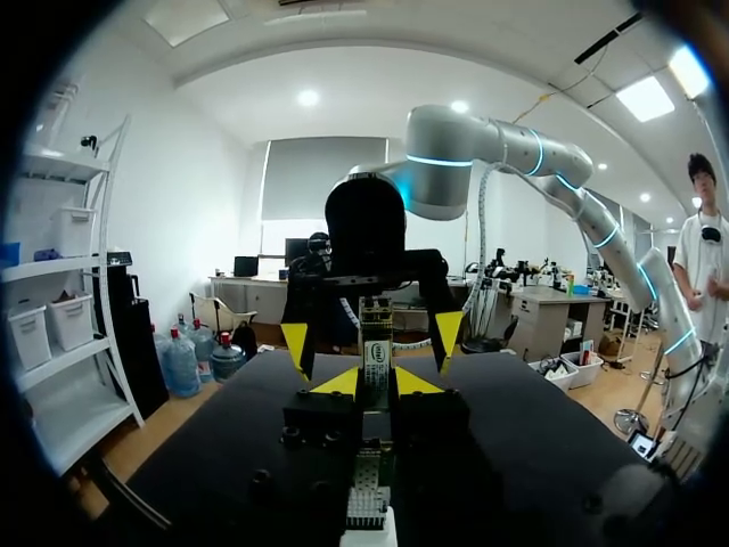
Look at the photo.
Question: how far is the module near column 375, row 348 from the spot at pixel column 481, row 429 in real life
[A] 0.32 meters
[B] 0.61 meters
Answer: A

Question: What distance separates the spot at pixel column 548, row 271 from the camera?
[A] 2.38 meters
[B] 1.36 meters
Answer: A

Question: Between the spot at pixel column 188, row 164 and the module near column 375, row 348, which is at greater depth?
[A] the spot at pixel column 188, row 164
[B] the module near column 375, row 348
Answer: A

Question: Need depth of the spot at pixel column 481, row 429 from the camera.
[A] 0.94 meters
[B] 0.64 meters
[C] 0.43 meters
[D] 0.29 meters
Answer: D

